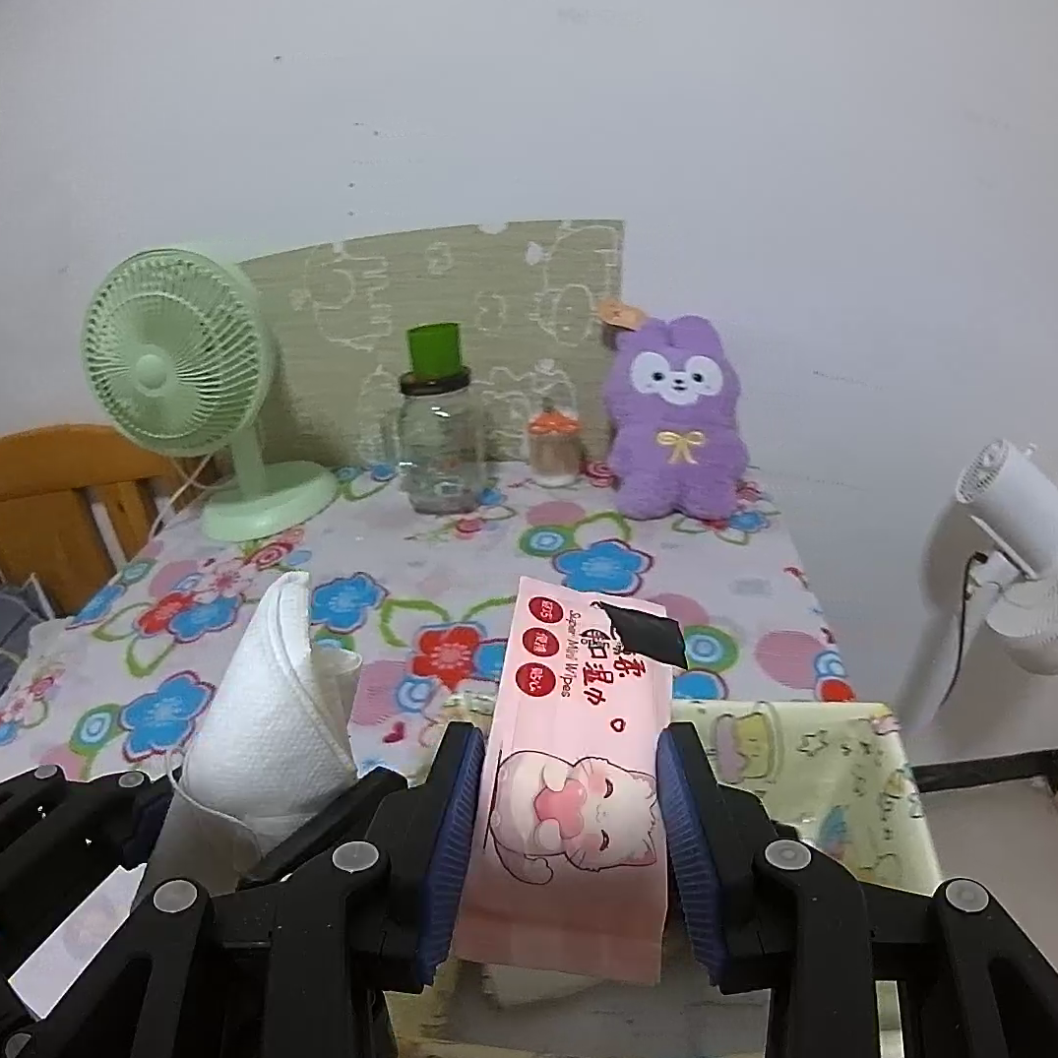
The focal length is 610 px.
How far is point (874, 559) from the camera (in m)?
0.771
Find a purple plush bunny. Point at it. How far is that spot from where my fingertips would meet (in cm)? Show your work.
Where the fingertips would meet: at (574, 756), depth ≈ 12.9 cm
Purple plush bunny: at (678, 421), depth ≈ 56.0 cm
Ahead = object depth - fingertip depth = 56.0 - 12.9 = 43.1 cm
Right of the fingertips ≈ 10.3 cm
Down from the fingertips ≈ -19.7 cm
Distance = √(ahead² + right² + down²) = √(43.1² + 10.3² + (-19.7)²) = 48.5 cm
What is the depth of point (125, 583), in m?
0.528
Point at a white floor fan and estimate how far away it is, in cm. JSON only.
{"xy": [1057, 554], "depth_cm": 52.1}
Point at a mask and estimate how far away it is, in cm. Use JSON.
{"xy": [280, 702], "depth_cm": 10.8}
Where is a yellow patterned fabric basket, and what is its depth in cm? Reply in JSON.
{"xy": [831, 751], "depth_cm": 25.2}
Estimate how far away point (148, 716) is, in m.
0.373
